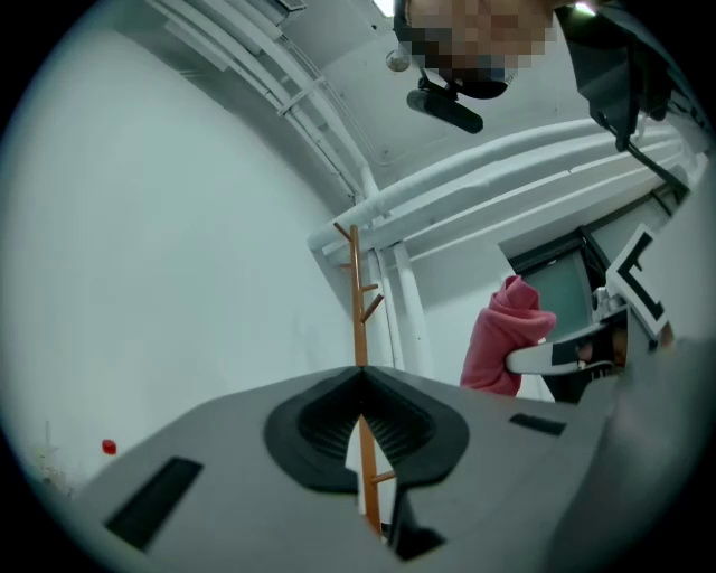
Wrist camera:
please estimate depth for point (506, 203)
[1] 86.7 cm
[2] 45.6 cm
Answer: [1]
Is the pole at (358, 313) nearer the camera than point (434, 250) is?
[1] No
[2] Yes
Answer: [2]
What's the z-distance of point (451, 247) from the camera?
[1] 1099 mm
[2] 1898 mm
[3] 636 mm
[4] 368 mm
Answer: [1]
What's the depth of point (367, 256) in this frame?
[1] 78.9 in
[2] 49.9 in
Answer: [2]
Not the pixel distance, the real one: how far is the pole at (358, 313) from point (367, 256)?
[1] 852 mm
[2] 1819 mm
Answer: [1]
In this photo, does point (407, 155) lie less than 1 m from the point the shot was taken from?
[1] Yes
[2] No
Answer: [2]
